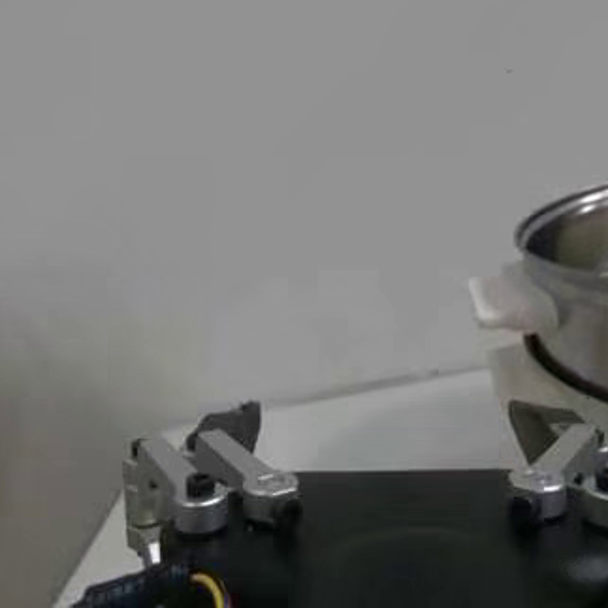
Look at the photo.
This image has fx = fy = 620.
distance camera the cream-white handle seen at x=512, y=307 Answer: about 14.6 inches
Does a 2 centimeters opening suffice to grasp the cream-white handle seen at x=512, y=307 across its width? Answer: no
